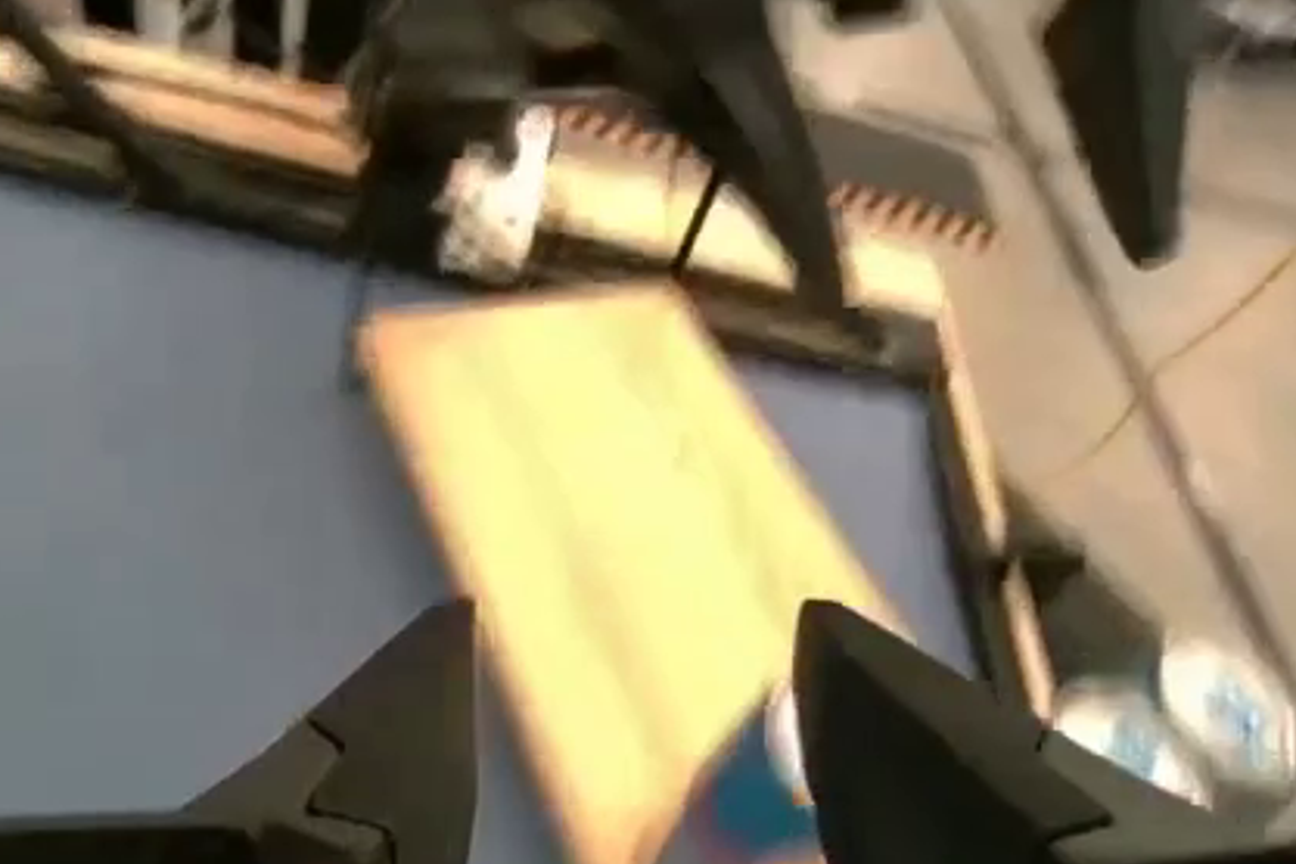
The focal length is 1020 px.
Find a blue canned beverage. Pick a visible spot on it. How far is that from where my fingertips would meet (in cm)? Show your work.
Where the fingertips would meet: at (653, 642), depth ≈ 10.9 cm
Blue canned beverage: at (741, 837), depth ≈ 32.0 cm
Forward = object depth - fingertip depth = 32.0 - 10.9 = 21.1 cm
Right of the fingertips ≈ 4.8 cm
Down from the fingertips ≈ 9.8 cm
Distance = sqrt(forward^2 + right^2 + down^2) = sqrt(21.1^2 + 4.8^2 + 9.8^2) = 23.8 cm
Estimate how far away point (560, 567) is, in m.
0.464
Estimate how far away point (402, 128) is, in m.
0.599
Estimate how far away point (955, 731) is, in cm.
7.5
